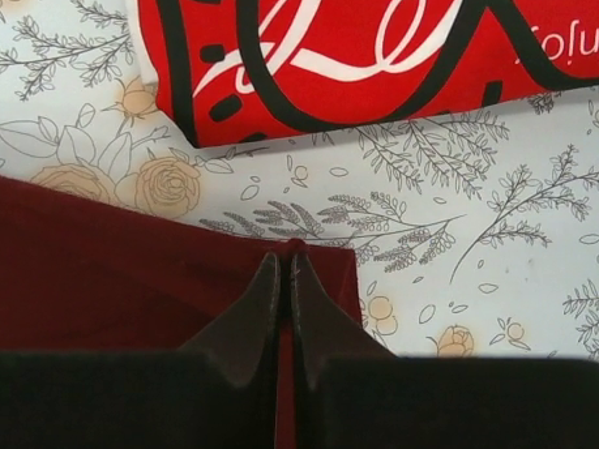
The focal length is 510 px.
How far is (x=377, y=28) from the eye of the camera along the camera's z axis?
0.171 m

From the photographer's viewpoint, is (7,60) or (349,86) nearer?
(349,86)

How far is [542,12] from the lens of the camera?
0.569 feet

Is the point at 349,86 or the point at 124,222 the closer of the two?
the point at 349,86

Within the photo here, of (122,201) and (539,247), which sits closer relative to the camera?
(122,201)

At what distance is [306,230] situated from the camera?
0.720 feet

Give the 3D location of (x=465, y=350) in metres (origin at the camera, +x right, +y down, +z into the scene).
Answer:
(0.073, 0.055, 0.229)

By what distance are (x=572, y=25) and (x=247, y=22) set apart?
4.47 inches

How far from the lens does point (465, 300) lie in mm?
229

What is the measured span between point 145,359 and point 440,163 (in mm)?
210

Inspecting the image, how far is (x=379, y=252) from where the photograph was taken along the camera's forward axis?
224 mm

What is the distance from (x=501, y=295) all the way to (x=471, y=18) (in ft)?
0.402

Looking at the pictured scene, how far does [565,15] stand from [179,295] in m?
0.184

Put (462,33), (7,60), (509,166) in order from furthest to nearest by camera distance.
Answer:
(509,166) > (7,60) > (462,33)

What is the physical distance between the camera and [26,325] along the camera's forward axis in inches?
8.29

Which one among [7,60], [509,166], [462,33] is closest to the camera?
[462,33]

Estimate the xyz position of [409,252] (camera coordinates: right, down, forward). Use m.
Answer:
(0.048, 0.012, 0.226)

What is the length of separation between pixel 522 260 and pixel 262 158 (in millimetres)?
126

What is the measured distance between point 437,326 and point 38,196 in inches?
6.98

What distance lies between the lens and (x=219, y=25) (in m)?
0.167

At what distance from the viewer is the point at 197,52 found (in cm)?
16.4

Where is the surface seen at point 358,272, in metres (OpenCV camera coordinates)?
(0.025, 0.020, 0.222)

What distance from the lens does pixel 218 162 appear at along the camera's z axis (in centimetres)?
21.4
